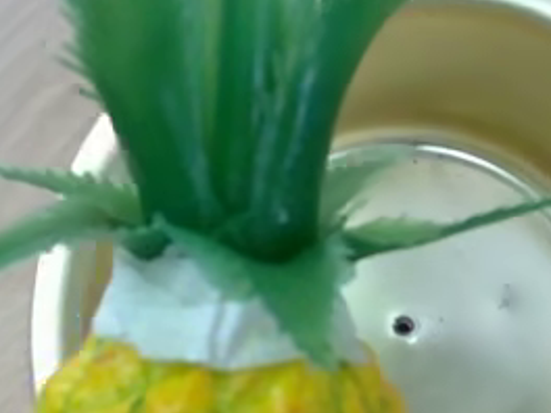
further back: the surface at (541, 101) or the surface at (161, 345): the surface at (541, 101)
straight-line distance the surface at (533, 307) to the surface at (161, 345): 16 centimetres
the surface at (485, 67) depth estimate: 20 centimetres
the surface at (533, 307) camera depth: 23 centimetres
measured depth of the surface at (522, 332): 23 centimetres
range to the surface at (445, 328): 23 centimetres
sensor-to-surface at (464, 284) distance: 23 centimetres
